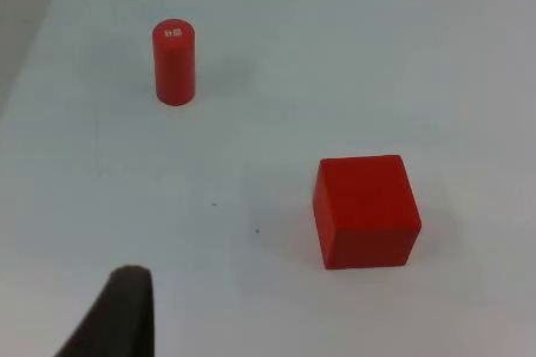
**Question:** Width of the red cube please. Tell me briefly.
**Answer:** 2.4 in wide.

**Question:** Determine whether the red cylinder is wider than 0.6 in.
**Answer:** yep

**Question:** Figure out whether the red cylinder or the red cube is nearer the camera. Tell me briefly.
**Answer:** Should be the red cube.

